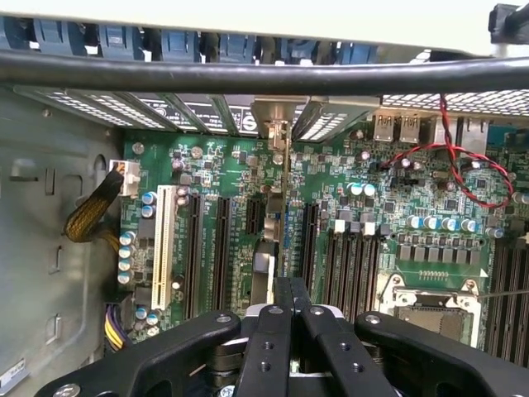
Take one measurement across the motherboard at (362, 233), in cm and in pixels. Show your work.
Physical span: about 28.8 cm
Endpoints: (121, 228), (520, 237)
Apparent span = sqrt((520 - 121)^2 + (237 - 228)^2) = 399 px
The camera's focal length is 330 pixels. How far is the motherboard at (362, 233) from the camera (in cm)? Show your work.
Distance from the camera = focal length * physical span / apparent span = 330 * 28.8 / 399 = 23.8 cm
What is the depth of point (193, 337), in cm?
9.3
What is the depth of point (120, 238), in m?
0.227
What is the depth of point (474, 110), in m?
0.189
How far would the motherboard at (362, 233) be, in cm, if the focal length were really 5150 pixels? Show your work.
Distance from the camera = focal length * physical span / apparent span = 5150 * 28.8 / 399 = 371.7 cm
